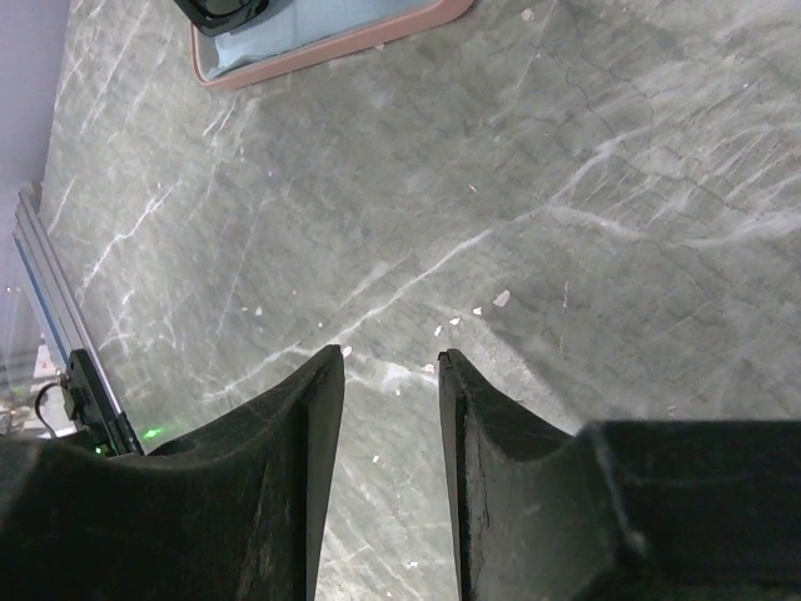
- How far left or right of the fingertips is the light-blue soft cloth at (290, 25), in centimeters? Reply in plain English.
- Around 5.1 cm left.
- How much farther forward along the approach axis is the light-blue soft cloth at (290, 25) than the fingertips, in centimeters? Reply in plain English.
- Still 15.0 cm.
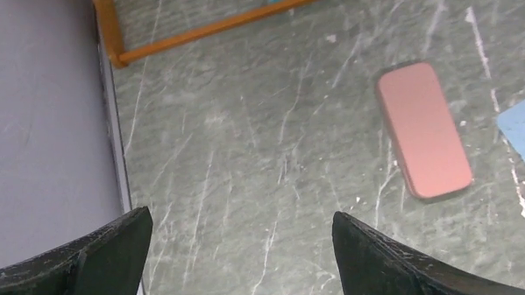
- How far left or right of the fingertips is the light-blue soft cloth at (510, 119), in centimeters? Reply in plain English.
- Around 33.2 cm right.
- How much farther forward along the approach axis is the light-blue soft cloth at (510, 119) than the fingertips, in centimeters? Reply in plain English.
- Still 25.1 cm.
